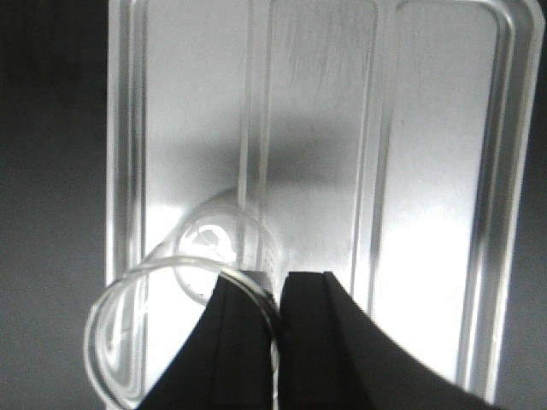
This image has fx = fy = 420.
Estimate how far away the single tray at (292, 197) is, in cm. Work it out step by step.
Actual size ≈ 15.1 cm
Endpoints: (108, 196), (518, 200)
Apparent size = sqrt((518 - 108)^2 + (200 - 196)^2) = 410 px
Distance from the camera = focal length * actual size / apparent size = 420 * 15.1 / 410 = 15.5 cm
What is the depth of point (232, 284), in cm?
9.8
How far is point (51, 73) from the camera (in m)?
0.158
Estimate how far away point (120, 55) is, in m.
0.152
